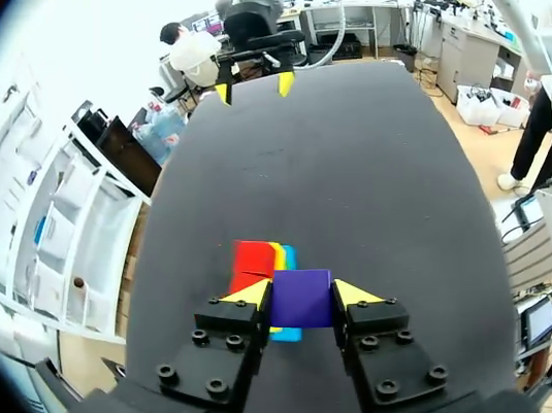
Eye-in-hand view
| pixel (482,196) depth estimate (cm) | 24.2 |
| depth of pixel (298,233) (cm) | 32.0 |
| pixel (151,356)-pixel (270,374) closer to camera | pixel (270,374) |
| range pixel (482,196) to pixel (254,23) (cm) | 46.6 |
